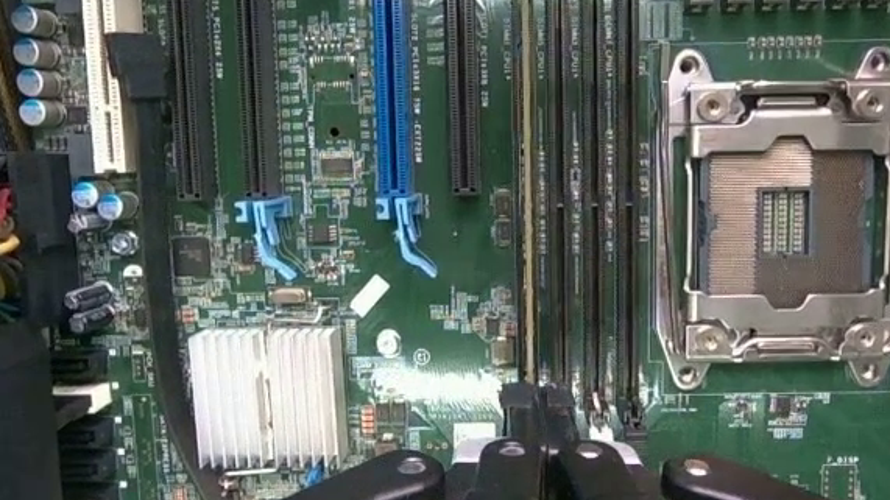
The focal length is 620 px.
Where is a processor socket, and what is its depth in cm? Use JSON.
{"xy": [784, 175], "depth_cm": 18.2}
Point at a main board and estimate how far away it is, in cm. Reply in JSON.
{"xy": [510, 89], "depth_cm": 18.5}
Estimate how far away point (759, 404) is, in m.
0.191
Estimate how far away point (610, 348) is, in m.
0.189
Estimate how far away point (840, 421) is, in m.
0.191
